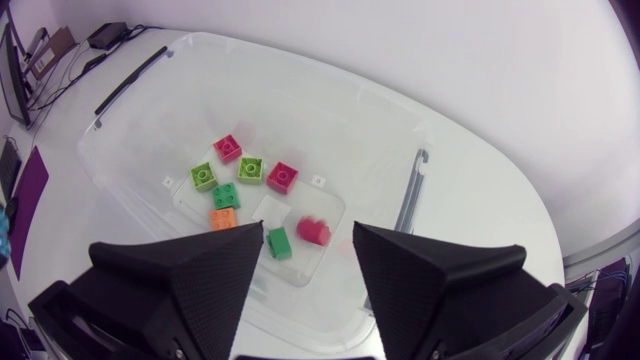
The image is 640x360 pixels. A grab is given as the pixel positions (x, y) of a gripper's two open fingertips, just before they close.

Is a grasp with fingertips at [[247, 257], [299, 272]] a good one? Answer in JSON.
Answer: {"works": false, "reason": "slips"}

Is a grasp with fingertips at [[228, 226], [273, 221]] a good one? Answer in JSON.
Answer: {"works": false, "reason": "misses"}

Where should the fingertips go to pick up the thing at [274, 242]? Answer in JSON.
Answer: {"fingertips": [[260, 250], [296, 242]]}

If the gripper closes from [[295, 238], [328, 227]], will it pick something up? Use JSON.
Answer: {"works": false, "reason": "blocked"}

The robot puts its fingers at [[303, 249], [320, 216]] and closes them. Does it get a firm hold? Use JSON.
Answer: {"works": true}

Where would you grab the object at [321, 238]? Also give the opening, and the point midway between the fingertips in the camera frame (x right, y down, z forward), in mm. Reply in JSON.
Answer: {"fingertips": [[306, 249], [319, 216]], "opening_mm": 49, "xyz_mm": [2, 84, 288]}

